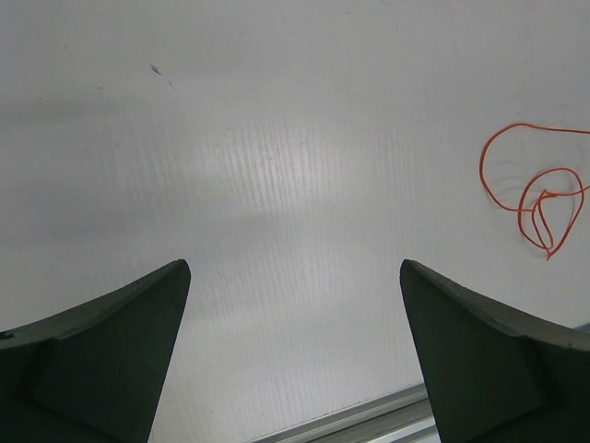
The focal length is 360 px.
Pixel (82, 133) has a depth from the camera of twenty-one centimetres.
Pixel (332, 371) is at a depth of twenty-nine centimetres.
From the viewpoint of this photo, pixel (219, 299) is twenty-five centimetres away.
